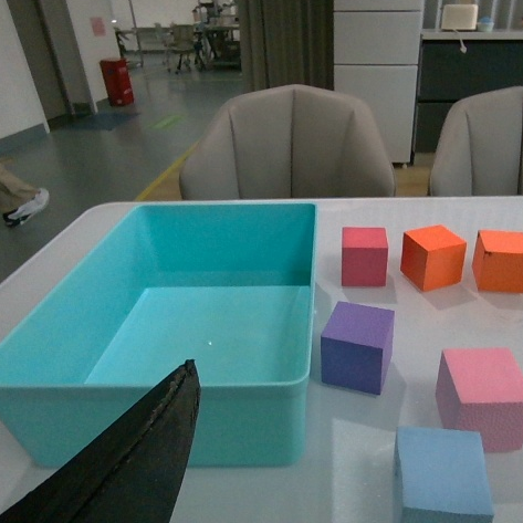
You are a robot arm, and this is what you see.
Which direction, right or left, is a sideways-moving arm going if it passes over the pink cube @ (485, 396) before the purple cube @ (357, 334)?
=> left
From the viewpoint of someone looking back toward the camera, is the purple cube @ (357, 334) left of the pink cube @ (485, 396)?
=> no
